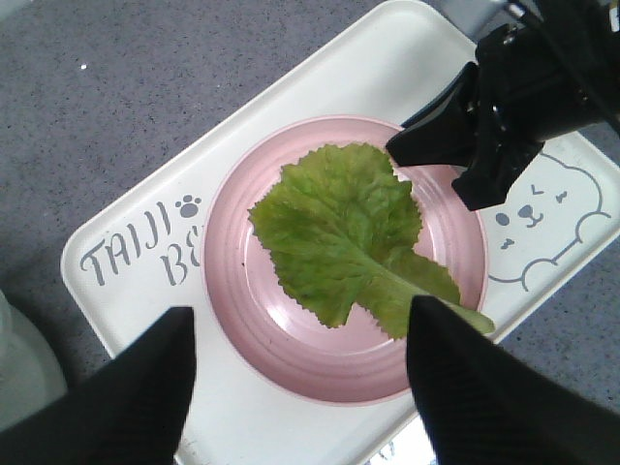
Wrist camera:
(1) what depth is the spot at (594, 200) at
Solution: 0.362 metres
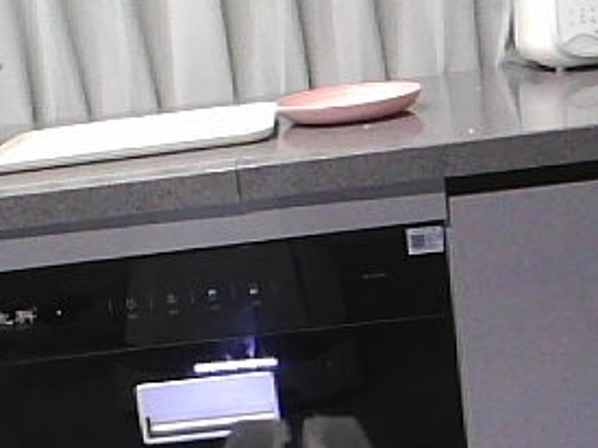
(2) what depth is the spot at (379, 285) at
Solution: 1.230 metres
